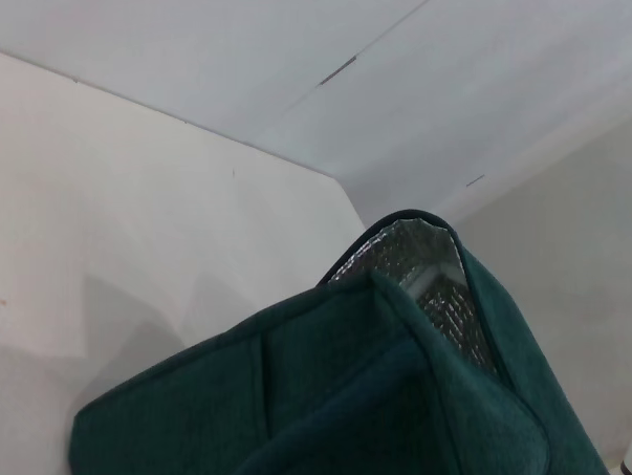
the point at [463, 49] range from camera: 27.3 in
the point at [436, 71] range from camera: 28.2 in
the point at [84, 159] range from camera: 16.8 in
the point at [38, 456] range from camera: 10.8 in
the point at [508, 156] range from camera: 47.3 in
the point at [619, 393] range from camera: 57.1 in
